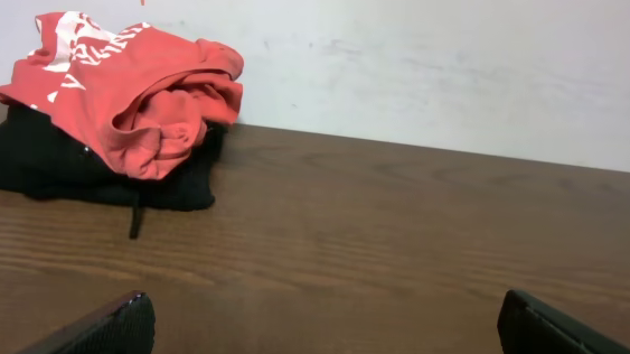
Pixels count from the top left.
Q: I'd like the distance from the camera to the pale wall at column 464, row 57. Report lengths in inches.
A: About 22.9 in.
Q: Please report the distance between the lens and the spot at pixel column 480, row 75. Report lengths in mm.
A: About 600 mm.
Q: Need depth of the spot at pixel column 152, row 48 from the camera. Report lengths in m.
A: About 0.388 m.
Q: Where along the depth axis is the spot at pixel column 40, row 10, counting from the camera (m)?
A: About 0.512 m.
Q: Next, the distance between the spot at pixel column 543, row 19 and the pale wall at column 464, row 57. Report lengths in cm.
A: About 13.0 cm.
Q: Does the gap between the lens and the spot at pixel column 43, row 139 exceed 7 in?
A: Yes.
